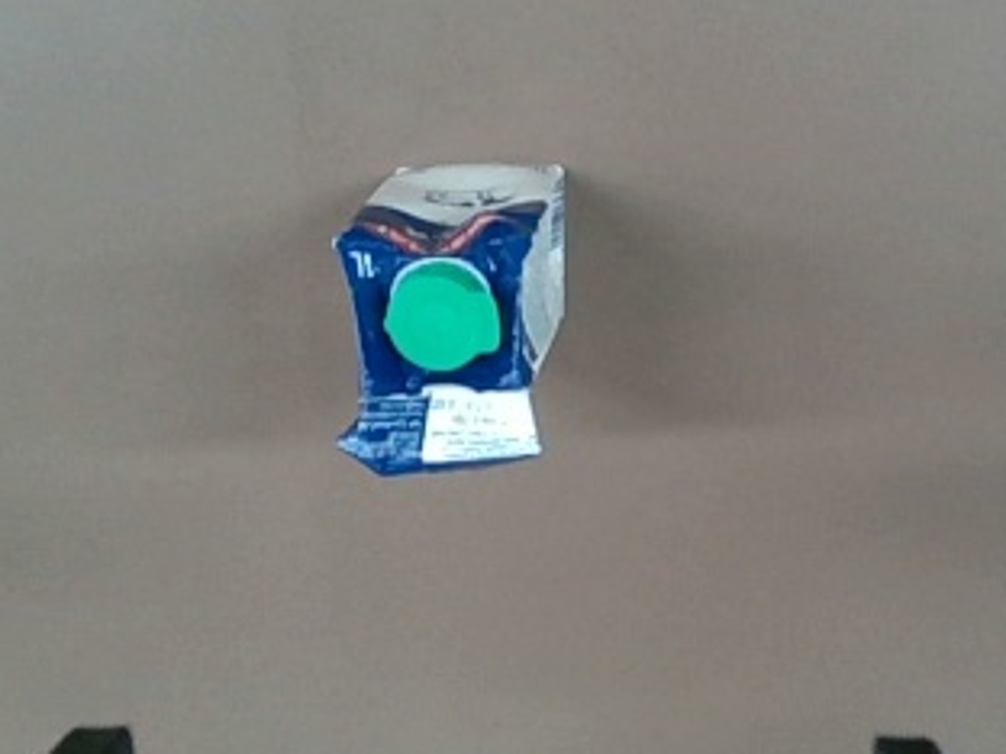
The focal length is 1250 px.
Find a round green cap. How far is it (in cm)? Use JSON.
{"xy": [443, 323], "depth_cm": 37.2}
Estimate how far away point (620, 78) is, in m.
0.55
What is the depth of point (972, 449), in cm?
58.7
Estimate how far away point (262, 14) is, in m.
0.54
